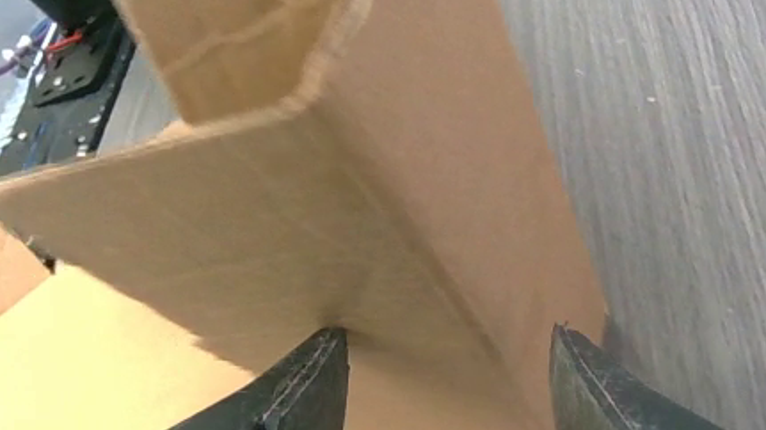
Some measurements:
The horizontal offset in the image from the tool tip to the paper box at x=89, y=374 is 191 millimeters to the left.
For the fingertips to be even with the paper box at x=89, y=374, the arm must advance 107 millimeters.
